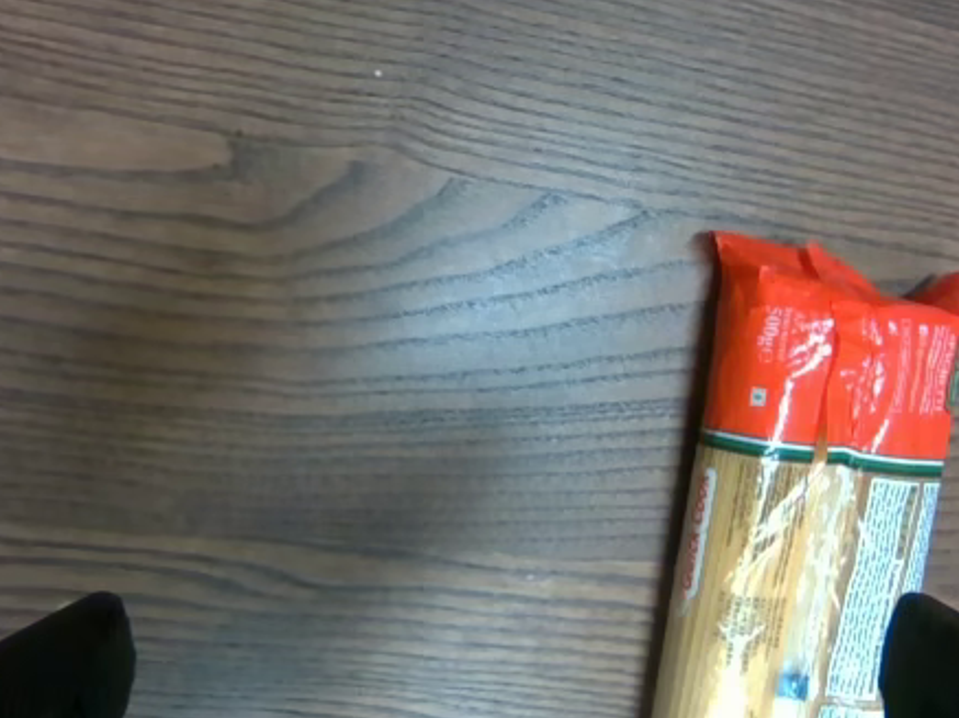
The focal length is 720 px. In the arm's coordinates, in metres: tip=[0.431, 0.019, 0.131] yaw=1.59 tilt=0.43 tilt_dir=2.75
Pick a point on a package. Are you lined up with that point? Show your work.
Package: pixel (832, 376)
Where the gripper would land: (417, 459)
Offset right in the picture ≈ 0.127 m
Offset up in the picture ≈ 0.029 m
Picture right, in the arm's axes = (cos(yaw), sin(yaw)) = (cos(1.59), sin(1.59)) = (-0.019, 1.000)
Picture up, in the arm's axes = (-sin(yaw), cos(yaw)) = (-1.000, -0.019)
Move = offset right · picture right + offset up · picture up = 0.127 · (-0.019, 1.000) + 0.029 · (-1.000, -0.019) = (-0.031, 0.126) m
Goal = tip + move = (0.431, 0.019) + (-0.031, 0.126) = (0.400, 0.145) m
Distance to move = √((-0.031)² + 0.126²) = 0.130 m
Lined up (within 0.02 m)? 0.130 ≥ 0.02, so no
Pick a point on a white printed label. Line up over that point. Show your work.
White printed label: pixel (872, 596)
Where the gripper would land: (417, 459)
Offset right in the picture ≈ 0.143 m
Offset up in the picture ≈ -0.043 m
Picture right, in the arm's axes = (cos(yaw), sin(yaw)) = (cos(1.59), sin(1.59)) = (-0.019, 1.000)
Picture up, in the arm's axes = (-sin(yaw), cos(yaw)) = (-1.000, -0.019)
Move = offset right · picture right + offset up · picture up = 0.143 · (-0.019, 1.000) + (-0.043) · (-1.000, -0.019) = (0.040, 0.144) m
Goal = tip + move = (0.431, 0.019) + (0.040, 0.144) = (0.471, 0.163) m
Distance to move = √(0.040² + 0.144²) = 0.149 m
Already lined up (within 0.02 m)? 0.149 ≥ 0.02, so no
